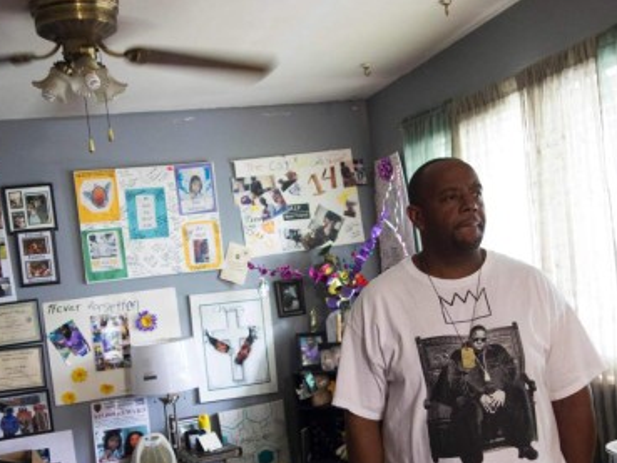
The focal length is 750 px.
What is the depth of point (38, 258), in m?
4.03
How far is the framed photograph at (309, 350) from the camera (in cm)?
428.1
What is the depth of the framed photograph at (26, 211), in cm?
402.3
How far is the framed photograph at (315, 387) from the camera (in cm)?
410.5
